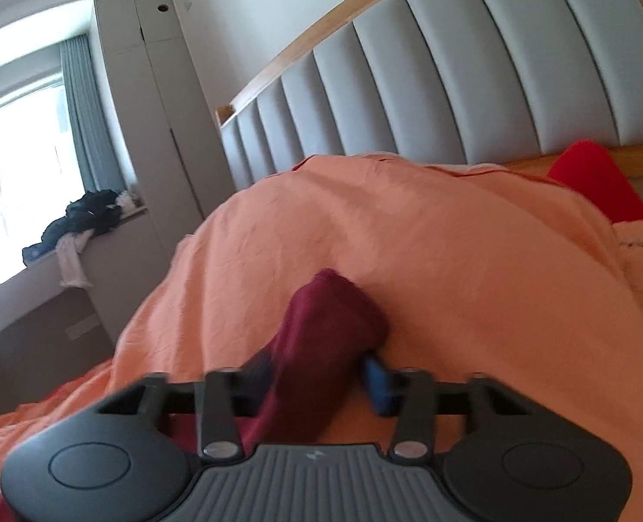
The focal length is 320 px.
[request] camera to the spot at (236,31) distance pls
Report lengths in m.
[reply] 1.242
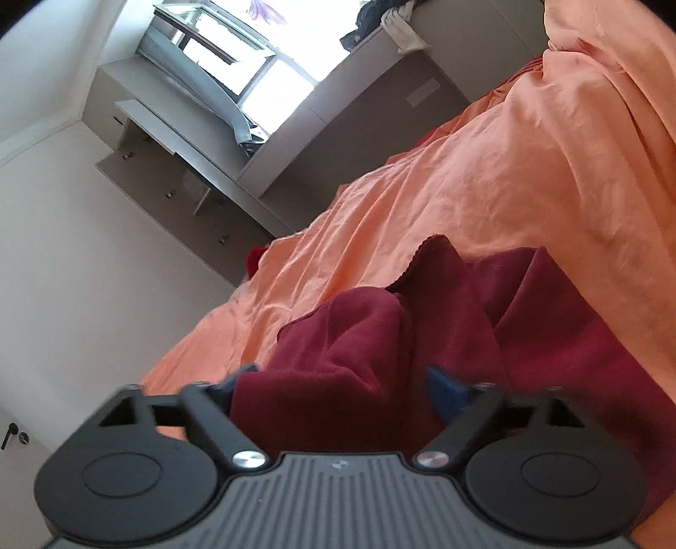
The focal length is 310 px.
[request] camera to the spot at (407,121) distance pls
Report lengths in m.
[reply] 1.881
